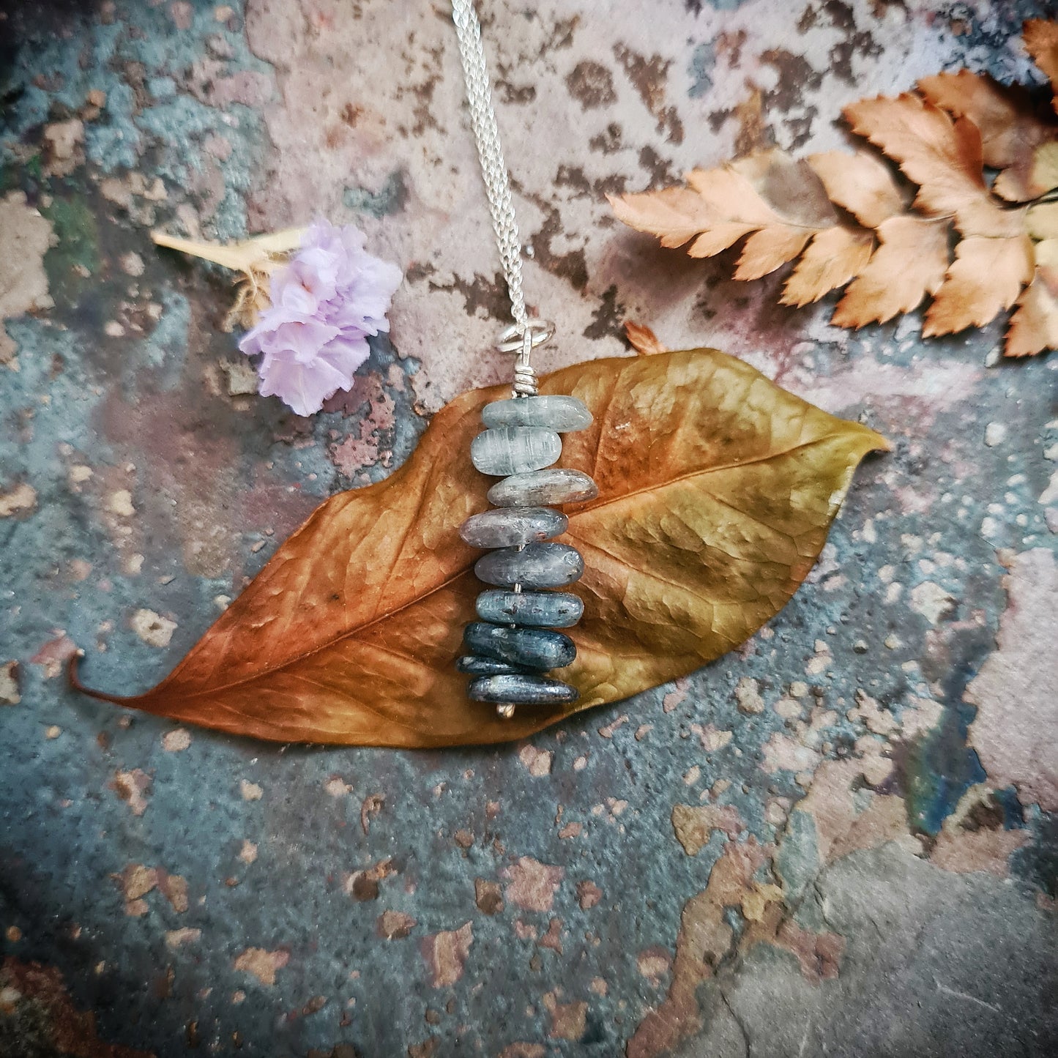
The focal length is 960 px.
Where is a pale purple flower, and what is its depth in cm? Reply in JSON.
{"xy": [322, 318], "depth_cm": 9.0}
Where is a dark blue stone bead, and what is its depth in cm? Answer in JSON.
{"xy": [522, 691], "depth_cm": 8.6}
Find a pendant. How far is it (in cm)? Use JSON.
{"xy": [526, 542], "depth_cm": 8.6}
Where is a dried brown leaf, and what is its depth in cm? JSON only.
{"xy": [638, 539], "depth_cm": 8.9}
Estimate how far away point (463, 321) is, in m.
0.097
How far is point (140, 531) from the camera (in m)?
0.094
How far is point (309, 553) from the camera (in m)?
0.090
